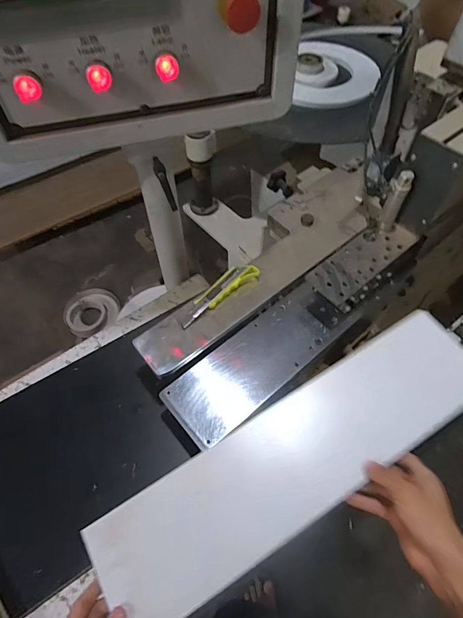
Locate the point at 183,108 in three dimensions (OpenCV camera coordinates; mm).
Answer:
(-63, -267, 505)

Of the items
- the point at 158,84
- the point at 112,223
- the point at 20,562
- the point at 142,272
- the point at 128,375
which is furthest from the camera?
the point at 112,223

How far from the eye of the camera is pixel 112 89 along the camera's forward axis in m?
0.460

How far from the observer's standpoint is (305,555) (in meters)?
1.168

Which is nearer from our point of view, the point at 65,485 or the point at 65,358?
the point at 65,485

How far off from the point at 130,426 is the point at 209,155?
0.798 meters

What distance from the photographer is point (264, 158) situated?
79.89 inches

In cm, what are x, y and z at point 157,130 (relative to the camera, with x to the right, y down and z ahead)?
(-10.1, -24.3, 51.6)

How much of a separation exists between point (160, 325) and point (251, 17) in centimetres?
44.6

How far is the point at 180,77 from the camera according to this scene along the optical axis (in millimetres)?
472

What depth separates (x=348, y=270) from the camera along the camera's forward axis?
668mm

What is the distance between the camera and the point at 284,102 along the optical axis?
0.526m

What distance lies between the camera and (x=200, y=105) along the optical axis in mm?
509

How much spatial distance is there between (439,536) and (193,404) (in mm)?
364

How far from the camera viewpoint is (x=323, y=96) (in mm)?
1113

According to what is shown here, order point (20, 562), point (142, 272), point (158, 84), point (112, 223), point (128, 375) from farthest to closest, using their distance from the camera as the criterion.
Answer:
point (112, 223) → point (142, 272) → point (128, 375) → point (20, 562) → point (158, 84)

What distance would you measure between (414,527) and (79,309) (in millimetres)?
1627

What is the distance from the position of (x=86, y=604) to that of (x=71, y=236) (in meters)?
1.819

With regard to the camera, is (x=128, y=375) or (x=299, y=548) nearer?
(x=128, y=375)

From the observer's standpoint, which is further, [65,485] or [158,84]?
[65,485]

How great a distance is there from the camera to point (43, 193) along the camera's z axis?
5.619ft

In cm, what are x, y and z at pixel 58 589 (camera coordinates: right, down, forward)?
(-25.3, 41.1, 55.6)

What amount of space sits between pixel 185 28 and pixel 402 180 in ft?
1.323
